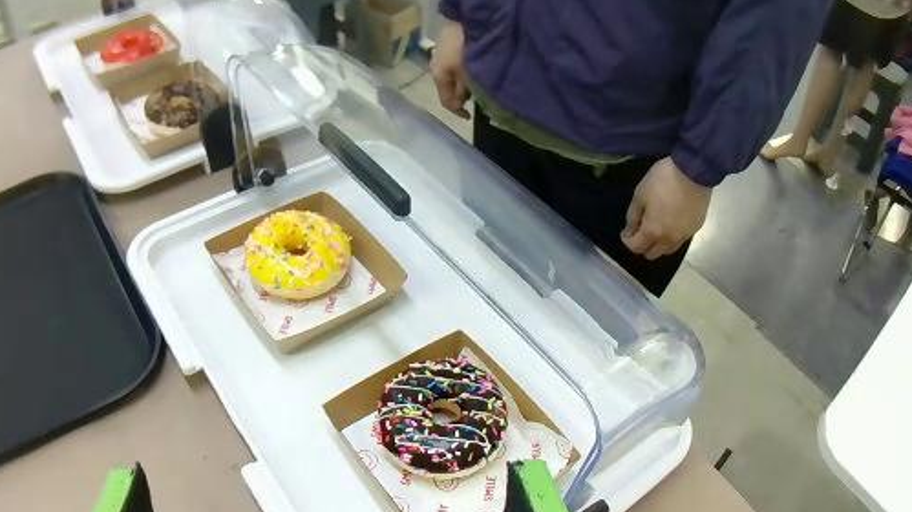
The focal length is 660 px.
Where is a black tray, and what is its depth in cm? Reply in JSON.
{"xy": [22, 330], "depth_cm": 56.4}
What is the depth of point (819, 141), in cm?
215.1
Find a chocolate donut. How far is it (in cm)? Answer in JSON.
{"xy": [452, 388], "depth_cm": 46.7}
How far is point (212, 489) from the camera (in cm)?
46.1
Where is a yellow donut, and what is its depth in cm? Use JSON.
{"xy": [298, 255], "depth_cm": 58.1}
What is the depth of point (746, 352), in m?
1.46
